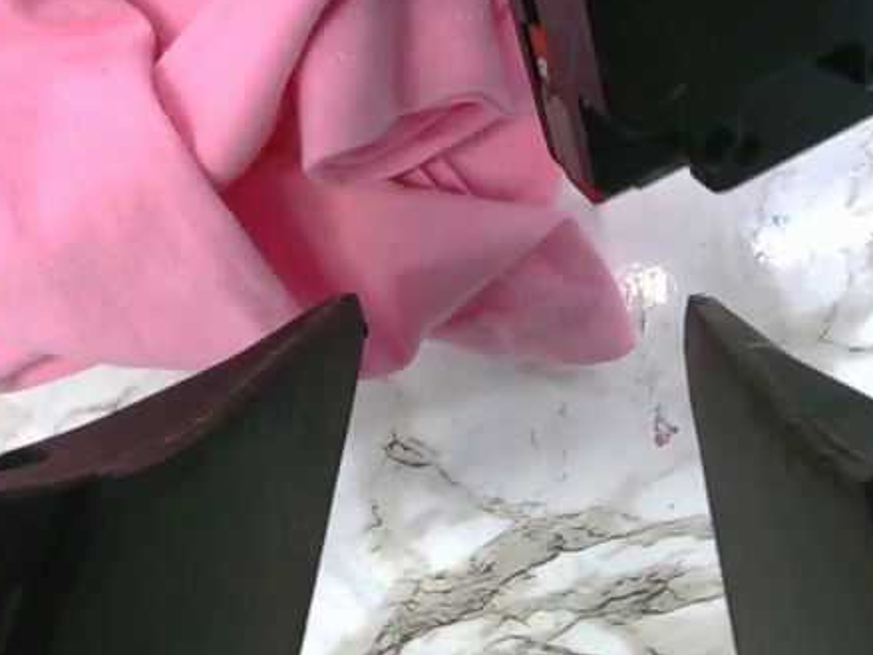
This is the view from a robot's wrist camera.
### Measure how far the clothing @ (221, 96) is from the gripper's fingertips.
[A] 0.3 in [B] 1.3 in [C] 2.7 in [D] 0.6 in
C

